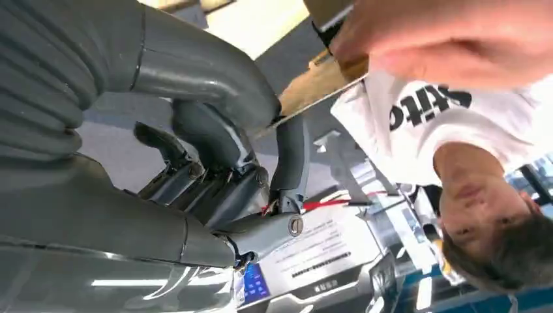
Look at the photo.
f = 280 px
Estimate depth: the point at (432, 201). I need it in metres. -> 1.54
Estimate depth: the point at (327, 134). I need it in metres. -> 3.47
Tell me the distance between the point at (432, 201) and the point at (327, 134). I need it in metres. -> 2.01
